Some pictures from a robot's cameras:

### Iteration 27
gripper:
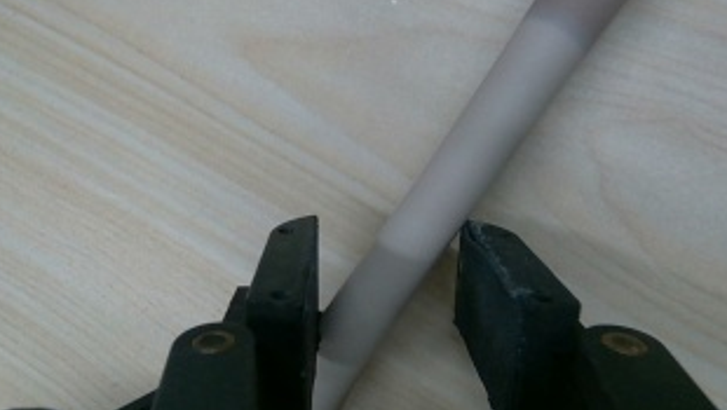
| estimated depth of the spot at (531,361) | 7.1 cm. |

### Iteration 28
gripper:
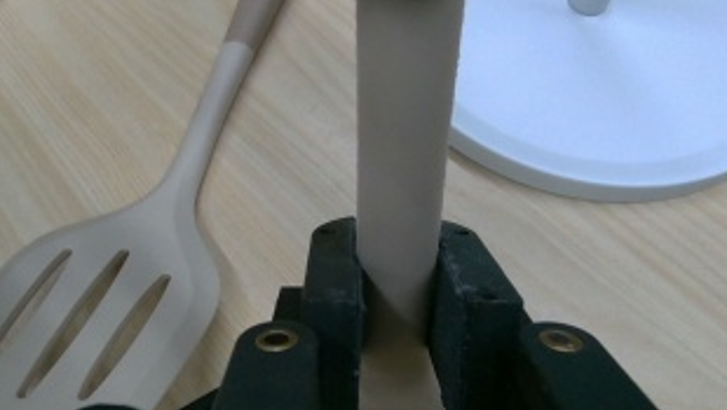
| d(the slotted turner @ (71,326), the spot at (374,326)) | 12.4 cm. |

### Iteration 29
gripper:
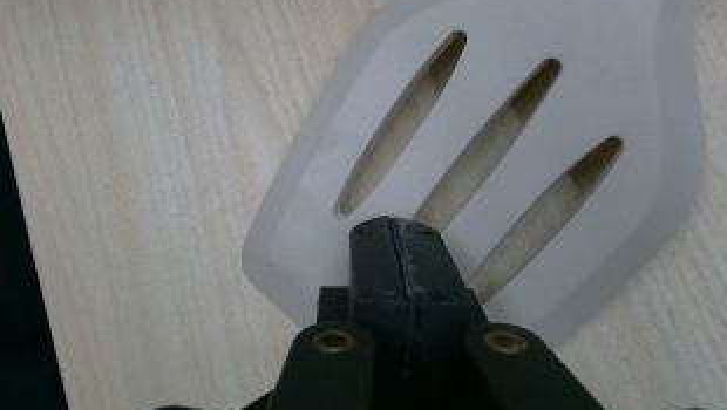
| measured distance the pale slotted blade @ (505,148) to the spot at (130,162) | 9.4 cm. |
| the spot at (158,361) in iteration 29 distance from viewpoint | 11.9 cm. |

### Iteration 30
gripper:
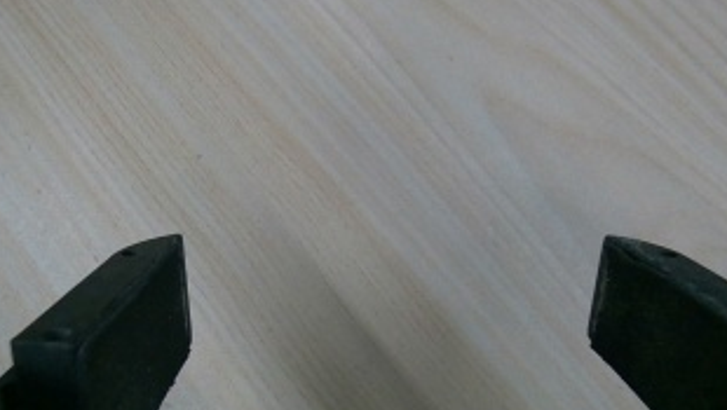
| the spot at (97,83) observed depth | 15.3 cm. |
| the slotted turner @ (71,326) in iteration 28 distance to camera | 16.3 cm. |
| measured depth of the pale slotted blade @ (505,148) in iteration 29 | 12.0 cm. |
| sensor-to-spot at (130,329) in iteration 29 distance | 12.2 cm. |
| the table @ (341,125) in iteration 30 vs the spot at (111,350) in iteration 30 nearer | The spot at (111,350) in iteration 30. |
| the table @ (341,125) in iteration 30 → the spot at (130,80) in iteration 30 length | 6.6 cm. |
